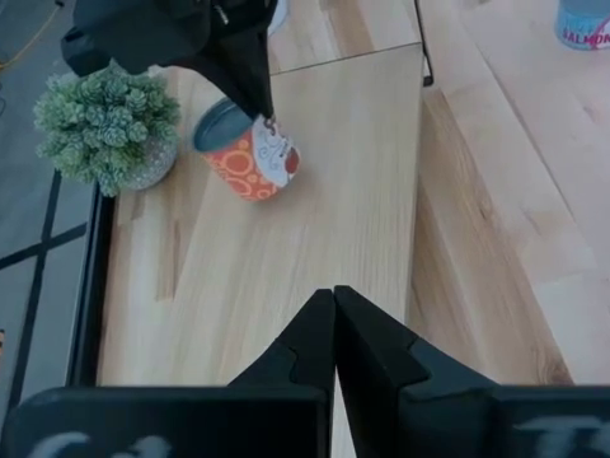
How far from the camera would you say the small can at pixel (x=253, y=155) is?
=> about 0.289 metres
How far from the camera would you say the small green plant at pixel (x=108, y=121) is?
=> about 0.395 metres
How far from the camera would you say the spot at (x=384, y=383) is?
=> about 0.063 metres
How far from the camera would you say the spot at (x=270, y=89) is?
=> about 0.270 metres
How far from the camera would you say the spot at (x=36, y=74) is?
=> about 3.135 metres
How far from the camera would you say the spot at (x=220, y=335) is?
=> about 0.311 metres
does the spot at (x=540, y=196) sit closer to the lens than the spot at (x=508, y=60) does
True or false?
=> true
